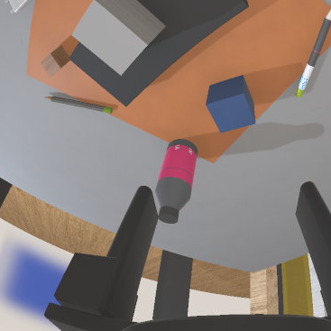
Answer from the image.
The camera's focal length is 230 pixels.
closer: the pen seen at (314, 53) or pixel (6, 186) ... the pen seen at (314, 53)
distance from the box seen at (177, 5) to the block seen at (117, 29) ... 0.074 m
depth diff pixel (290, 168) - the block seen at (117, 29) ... 0.220 m
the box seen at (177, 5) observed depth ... 0.205 m
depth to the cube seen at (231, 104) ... 0.272 m
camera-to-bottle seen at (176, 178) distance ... 0.351 m
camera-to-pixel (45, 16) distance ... 0.277 m
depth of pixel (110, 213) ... 0.703 m
